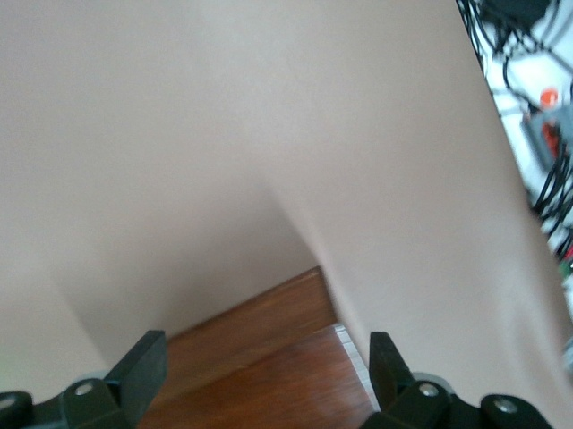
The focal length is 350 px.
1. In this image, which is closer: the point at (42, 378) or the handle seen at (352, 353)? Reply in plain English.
the handle seen at (352, 353)
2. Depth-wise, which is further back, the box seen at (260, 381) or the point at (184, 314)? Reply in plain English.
The point at (184, 314) is more distant.
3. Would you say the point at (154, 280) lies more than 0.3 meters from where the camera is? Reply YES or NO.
YES
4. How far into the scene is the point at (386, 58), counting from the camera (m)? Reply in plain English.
I'd say 0.526 meters.
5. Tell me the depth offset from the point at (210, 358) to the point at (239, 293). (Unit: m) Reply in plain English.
That's about 0.151 meters.
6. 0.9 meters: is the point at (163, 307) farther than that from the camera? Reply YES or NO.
NO
